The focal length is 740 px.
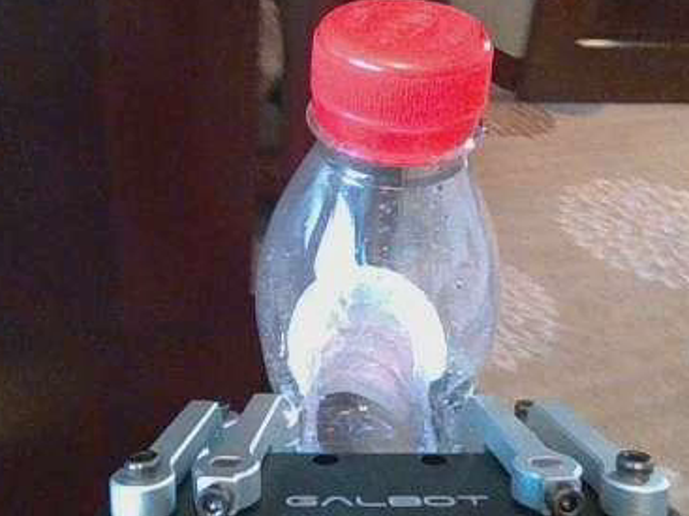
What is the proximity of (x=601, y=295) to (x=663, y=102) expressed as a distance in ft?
3.558

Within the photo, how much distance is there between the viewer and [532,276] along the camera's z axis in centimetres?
131.1

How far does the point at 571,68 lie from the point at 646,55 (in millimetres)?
213

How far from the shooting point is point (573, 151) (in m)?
1.794

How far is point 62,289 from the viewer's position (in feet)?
2.650

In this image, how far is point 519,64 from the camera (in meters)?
2.032

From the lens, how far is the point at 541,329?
118.6 cm

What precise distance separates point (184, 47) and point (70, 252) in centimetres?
25.3

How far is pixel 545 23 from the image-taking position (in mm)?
1936

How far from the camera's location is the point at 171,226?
2.893 ft

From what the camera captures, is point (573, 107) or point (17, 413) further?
point (573, 107)

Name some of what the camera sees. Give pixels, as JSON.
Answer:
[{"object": "bottle", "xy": [376, 258]}]

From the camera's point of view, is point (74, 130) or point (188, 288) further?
point (188, 288)

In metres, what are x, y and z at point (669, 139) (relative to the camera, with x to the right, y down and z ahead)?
(0.837, -0.306, 1.895)

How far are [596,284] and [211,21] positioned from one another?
0.868 metres

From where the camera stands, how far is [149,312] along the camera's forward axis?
0.918m

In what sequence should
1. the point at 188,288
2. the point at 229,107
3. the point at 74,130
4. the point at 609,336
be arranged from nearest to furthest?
1. the point at 74,130
2. the point at 229,107
3. the point at 188,288
4. the point at 609,336

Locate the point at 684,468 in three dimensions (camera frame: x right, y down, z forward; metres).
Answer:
(0.435, 0.269, 0.962)
